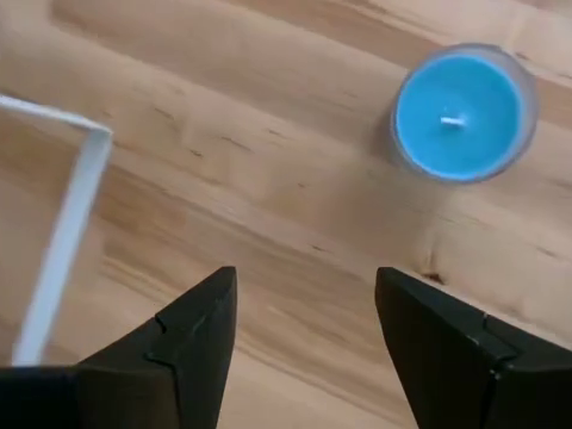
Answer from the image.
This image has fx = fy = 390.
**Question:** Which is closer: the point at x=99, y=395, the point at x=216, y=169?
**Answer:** The point at x=99, y=395

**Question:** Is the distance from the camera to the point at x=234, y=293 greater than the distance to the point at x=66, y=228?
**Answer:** No

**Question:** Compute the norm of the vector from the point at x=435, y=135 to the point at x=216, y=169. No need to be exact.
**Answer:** 4 in

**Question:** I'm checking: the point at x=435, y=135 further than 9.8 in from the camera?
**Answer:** No

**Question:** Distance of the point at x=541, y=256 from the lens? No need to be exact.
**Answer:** 7 in

